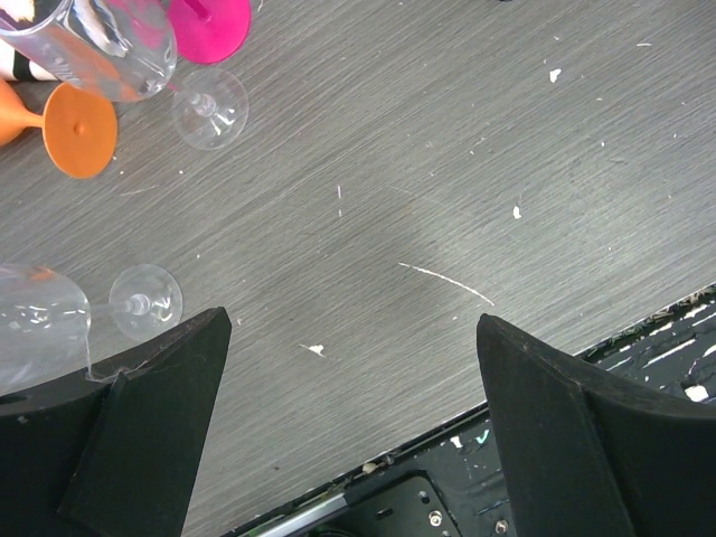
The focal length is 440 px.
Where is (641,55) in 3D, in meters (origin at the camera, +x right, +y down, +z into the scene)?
(0.208, -0.157, 0.317)

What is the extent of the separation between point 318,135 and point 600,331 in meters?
0.264

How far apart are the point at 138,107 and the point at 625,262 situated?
1.358 feet

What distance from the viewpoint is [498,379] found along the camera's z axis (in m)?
0.127

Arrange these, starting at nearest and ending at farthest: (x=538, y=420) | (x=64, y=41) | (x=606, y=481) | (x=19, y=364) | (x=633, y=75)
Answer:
(x=606, y=481)
(x=538, y=420)
(x=64, y=41)
(x=19, y=364)
(x=633, y=75)

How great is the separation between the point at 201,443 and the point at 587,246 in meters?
0.302

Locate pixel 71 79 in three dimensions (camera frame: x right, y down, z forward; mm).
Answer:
(-152, -101, 229)

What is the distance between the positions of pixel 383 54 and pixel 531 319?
0.236m

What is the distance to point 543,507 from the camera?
0.097 metres

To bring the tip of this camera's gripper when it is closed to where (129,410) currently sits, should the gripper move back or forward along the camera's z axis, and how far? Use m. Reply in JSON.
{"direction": "back", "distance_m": 0.065}

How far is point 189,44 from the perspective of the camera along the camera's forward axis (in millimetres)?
365

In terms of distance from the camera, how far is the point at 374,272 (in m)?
0.348

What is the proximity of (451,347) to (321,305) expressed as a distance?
0.352ft

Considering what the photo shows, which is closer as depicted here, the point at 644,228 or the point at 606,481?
the point at 606,481

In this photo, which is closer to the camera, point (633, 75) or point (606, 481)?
point (606, 481)

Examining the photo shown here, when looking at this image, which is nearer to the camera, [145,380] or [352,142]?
[145,380]

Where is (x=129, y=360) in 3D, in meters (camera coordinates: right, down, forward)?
(-0.050, 0.020, 0.096)

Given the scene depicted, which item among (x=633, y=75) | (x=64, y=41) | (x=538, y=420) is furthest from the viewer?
(x=633, y=75)

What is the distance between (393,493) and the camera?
342 mm

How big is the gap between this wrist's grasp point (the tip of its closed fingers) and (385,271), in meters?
0.199

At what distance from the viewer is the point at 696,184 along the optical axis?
313 mm

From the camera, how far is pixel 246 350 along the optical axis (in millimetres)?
365

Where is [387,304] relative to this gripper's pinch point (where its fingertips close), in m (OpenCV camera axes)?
(0.026, 0.010, 0.198)

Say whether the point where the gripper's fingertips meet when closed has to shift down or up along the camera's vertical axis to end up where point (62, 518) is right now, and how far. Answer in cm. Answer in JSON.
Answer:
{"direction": "down", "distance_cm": 2.3}

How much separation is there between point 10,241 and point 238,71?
26.1cm

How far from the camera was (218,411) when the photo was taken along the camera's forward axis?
0.369 m

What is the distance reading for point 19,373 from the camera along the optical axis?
0.232 m
